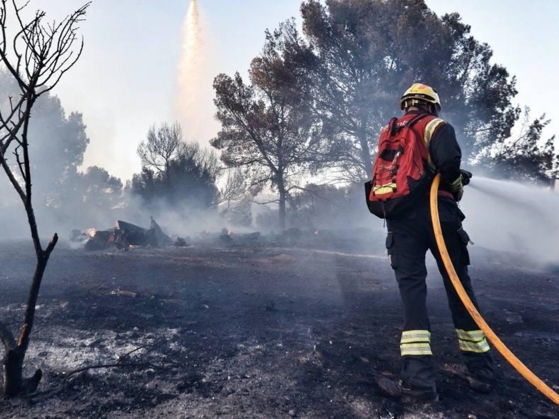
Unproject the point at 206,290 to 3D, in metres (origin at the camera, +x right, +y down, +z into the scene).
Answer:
(-1.03, 1.14, 6.19)

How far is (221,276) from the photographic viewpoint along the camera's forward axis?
25.0ft

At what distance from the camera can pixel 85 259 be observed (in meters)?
9.42

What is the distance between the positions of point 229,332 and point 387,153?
215 centimetres

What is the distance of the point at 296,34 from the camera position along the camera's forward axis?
19978 mm

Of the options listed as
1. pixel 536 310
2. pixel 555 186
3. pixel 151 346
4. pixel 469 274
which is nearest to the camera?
pixel 151 346

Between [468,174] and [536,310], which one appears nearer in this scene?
[468,174]

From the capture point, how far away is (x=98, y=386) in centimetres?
279

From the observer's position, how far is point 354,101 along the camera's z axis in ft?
60.6

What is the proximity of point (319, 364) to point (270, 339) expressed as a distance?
693 mm

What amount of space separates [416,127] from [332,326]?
6.98ft

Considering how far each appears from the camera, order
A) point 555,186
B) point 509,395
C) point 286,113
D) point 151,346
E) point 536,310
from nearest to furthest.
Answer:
point 509,395
point 151,346
point 536,310
point 555,186
point 286,113

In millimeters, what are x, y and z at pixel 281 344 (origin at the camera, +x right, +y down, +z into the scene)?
(14, 1154, 3804)

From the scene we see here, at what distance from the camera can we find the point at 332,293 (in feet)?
21.0

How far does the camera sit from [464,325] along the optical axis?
134 inches

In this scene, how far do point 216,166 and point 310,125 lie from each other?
993 centimetres

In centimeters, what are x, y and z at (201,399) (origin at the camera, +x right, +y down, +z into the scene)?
(-48, 117, 270)

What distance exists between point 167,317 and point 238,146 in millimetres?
18659

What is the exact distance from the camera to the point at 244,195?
1050 inches

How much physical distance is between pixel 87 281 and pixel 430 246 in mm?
5235

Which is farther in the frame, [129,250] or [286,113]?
[286,113]

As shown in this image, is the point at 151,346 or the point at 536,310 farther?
the point at 536,310

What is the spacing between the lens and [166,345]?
3.65 meters
